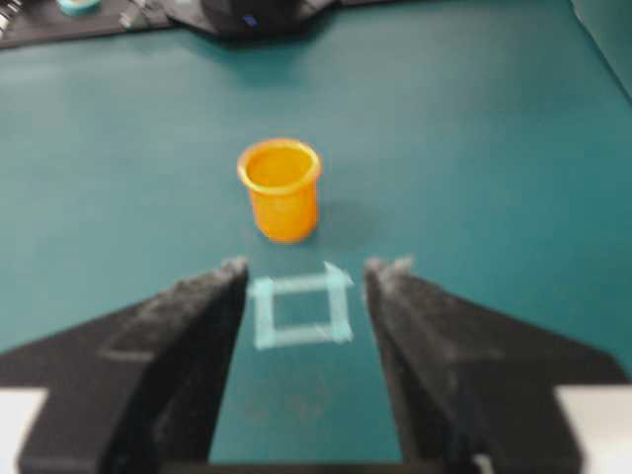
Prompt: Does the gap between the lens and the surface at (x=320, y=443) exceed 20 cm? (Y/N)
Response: Y

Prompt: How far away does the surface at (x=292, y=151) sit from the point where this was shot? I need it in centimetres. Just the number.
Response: 48.5

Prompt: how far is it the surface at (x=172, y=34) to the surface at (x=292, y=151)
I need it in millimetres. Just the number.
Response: 347

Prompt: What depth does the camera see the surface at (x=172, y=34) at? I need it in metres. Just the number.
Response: 0.746

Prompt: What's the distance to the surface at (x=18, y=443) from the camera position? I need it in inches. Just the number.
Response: 3.1

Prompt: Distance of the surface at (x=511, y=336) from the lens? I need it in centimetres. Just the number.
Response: 9.8

